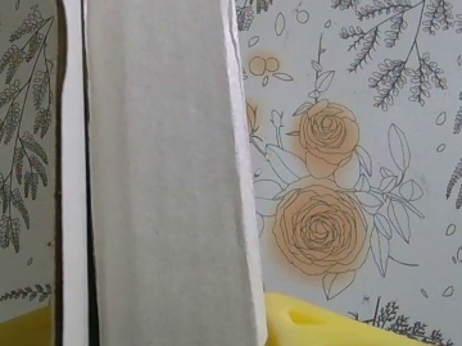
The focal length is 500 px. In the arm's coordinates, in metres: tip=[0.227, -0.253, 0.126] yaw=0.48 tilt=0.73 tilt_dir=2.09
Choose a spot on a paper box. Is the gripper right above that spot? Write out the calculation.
Paper box: at (155, 85)
Where the gripper would land: (177, 320)
Error right in the image ≈ -0.002 m
Error up in the image ≈ 0.036 m
Image right, in the arm's axes = (cos(yaw), sin(yaw)) = (cos(0.48), sin(0.48)) = (0.887, 0.462)
Image up, in the arm's axes = (-sin(yaw), cos(yaw)) = (-0.462, 0.887)
Move = error right × image right + error up × image up = -0.002 × (0.887, 0.462) + 0.036 × (-0.462, 0.887) = (-0.018, 0.031) m
Target = tip + move = (0.227, -0.253) + (-0.018, 0.031) = (0.209, -0.222) m
Distance to move = √((-0.018)² + 0.031²) = 0.036 m
Lined up (within 0.02 m)? 0.036 ≥ 0.02, so no
